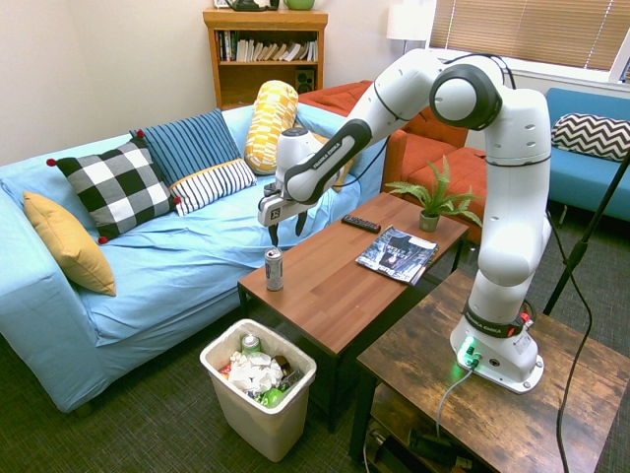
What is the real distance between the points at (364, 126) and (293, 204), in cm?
36.6
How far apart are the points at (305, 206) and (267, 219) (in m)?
0.138
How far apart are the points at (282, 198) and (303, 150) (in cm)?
15.2
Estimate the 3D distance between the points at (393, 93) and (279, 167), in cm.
36.4
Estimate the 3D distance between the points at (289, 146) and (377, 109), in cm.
25.6
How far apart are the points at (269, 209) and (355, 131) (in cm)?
34.4
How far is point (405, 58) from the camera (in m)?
0.737
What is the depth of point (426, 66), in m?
0.713
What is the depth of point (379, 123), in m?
0.791
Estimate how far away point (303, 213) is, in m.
1.155
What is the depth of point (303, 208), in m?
1.131
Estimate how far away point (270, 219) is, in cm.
105.6
